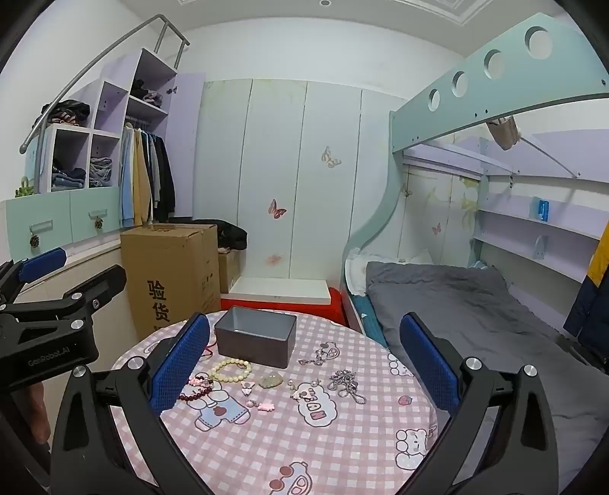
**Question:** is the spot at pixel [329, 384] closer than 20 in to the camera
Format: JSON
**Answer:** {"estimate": true}

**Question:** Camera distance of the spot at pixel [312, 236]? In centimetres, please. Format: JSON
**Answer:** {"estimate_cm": 164.5}

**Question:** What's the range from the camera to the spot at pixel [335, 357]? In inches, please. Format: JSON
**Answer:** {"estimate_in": 17.2}

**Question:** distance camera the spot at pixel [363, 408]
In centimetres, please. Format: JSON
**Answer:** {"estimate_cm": 30.2}

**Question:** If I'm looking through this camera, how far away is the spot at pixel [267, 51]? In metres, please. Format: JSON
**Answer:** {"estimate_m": 1.304}

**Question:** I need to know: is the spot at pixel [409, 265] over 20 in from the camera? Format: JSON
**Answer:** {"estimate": true}

